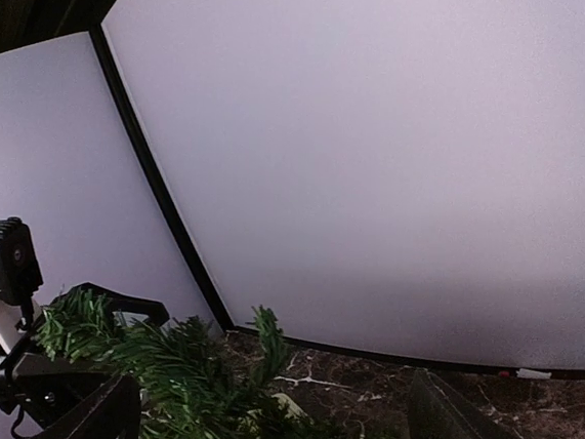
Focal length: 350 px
Prompt: Range to the spot at pixel 533,34?
Response: Roughly 12.1 inches.

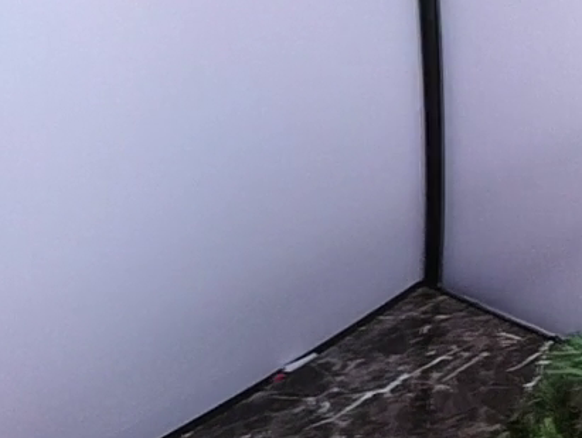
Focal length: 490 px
Prompt: Range to the spot at pixel 262,397?
Response: Roughly 28.8 inches.

